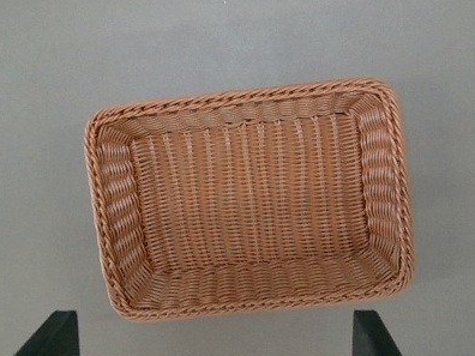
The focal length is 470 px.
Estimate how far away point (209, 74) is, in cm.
56.1
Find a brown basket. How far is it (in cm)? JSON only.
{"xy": [240, 200], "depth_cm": 56.5}
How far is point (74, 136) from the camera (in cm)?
57.1
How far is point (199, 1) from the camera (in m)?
0.554
